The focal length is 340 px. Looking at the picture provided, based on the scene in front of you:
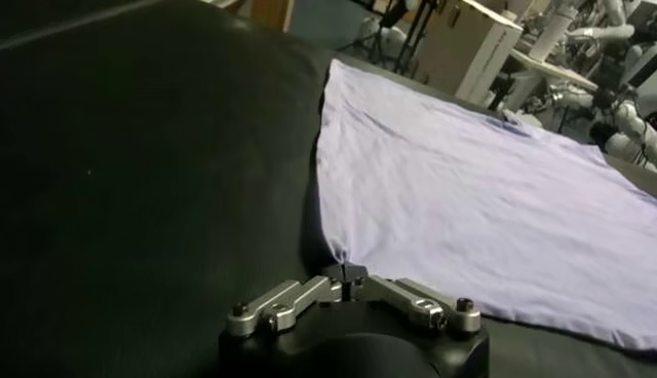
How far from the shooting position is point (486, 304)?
0.254 meters

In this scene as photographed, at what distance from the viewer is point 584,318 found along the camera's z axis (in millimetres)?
269

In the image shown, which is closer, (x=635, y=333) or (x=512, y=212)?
(x=635, y=333)

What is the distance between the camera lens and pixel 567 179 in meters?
0.471

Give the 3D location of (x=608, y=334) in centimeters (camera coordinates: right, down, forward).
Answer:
(22.2, 11.5, 26.6)

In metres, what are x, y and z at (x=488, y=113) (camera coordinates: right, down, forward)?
(0.286, -0.138, 0.604)

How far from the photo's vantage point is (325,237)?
9.66 inches

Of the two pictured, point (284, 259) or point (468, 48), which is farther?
point (468, 48)

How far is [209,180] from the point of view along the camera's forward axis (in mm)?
259

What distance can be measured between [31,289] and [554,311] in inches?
13.46

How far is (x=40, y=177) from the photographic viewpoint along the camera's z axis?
210mm

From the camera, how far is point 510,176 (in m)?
0.420

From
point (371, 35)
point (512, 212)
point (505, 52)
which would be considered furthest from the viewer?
point (371, 35)

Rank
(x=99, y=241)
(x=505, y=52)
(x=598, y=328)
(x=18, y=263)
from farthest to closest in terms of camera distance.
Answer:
1. (x=505, y=52)
2. (x=598, y=328)
3. (x=99, y=241)
4. (x=18, y=263)

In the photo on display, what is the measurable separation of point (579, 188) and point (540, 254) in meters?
0.212

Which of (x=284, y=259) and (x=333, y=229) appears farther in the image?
(x=333, y=229)

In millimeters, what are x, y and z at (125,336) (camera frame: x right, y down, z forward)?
(-97, 70, 160)

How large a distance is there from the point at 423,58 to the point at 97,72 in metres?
1.748

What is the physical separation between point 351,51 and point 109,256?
3.588 meters

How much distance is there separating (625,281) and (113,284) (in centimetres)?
43.6

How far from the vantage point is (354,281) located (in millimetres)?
208

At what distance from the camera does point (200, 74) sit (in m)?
0.381

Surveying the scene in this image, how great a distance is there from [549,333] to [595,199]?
291 mm
